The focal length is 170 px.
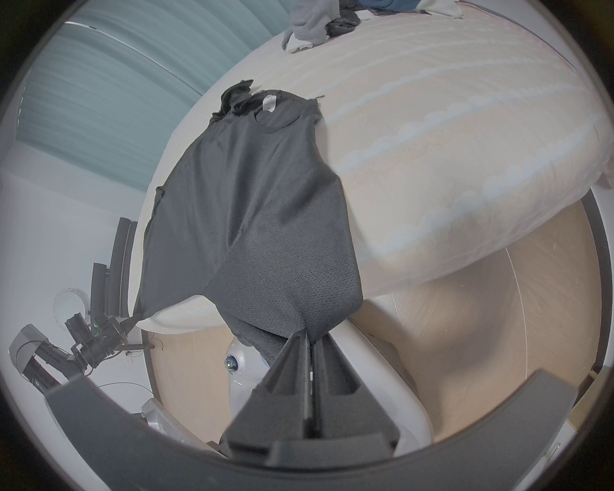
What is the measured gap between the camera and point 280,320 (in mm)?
115

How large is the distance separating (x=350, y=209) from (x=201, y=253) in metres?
0.209

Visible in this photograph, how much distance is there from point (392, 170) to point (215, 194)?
0.234 m

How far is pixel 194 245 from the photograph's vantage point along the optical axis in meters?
0.228

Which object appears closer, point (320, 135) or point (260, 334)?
point (260, 334)

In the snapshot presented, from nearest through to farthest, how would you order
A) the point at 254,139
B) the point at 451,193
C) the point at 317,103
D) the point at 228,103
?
the point at 451,193, the point at 317,103, the point at 254,139, the point at 228,103

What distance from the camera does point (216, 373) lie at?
74.4cm

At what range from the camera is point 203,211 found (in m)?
0.231

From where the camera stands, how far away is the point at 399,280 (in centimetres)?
12.9

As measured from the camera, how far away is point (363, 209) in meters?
0.122

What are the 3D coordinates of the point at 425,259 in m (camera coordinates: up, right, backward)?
(-0.011, 0.096, -0.115)

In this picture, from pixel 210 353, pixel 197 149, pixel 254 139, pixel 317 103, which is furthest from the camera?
pixel 210 353

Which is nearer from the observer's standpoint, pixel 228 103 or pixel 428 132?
pixel 428 132

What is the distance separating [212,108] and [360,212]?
27.29 inches

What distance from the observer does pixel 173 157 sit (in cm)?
53.8

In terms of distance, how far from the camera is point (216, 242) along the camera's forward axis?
0.643 ft

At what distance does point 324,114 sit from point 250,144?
0.113 meters

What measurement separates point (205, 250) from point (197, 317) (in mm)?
129

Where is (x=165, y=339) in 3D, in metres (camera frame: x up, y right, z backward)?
(-0.895, -1.337, -1.134)

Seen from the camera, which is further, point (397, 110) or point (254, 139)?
point (254, 139)

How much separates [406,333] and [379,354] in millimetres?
267

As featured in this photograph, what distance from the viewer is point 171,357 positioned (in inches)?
40.65

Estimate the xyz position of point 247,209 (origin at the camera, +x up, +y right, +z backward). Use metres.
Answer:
(0.039, -0.064, -0.174)
